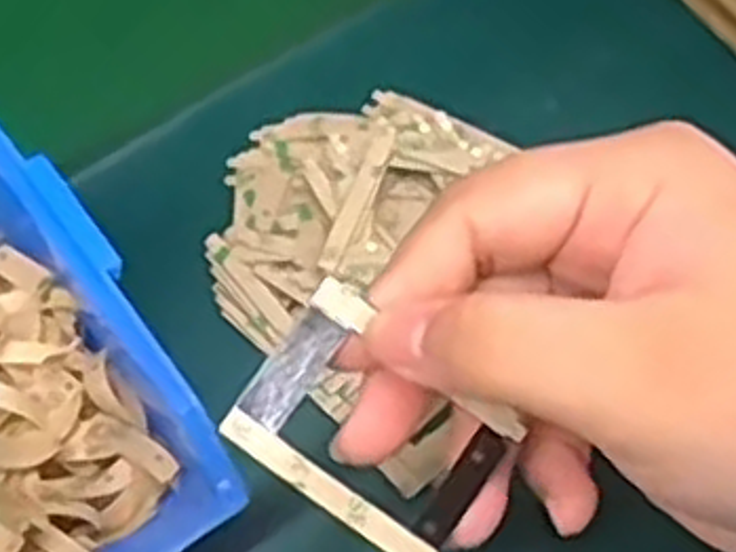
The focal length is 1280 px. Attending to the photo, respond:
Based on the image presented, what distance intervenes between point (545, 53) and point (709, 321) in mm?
186

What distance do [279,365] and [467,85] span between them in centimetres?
17.0

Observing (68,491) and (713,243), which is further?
(68,491)

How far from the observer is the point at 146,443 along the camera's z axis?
33.0 centimetres

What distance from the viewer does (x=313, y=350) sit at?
266mm

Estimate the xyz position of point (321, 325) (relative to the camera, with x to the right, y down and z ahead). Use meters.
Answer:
(-0.010, 0.010, 0.266)

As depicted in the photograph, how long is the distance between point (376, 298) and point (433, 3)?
0.588 ft

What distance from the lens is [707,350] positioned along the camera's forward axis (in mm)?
239

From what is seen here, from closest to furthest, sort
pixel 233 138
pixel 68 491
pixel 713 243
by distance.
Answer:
1. pixel 713 243
2. pixel 68 491
3. pixel 233 138

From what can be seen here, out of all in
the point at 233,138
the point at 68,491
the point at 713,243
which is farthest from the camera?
the point at 233,138

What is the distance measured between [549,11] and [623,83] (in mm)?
35

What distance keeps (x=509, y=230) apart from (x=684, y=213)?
3.5 cm

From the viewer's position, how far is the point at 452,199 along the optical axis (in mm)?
268

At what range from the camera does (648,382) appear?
0.772ft

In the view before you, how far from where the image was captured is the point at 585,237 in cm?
26.4

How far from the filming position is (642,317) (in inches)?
9.54

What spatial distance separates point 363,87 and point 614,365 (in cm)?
19.7

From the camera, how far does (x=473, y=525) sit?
26.7 centimetres

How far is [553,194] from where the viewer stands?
0.865ft

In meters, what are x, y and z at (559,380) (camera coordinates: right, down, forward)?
(0.036, 0.019, 0.238)

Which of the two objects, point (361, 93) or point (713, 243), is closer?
point (713, 243)

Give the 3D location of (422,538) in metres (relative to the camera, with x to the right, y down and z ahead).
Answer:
(0.011, 0.054, 0.263)

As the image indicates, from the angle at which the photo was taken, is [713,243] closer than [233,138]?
Yes
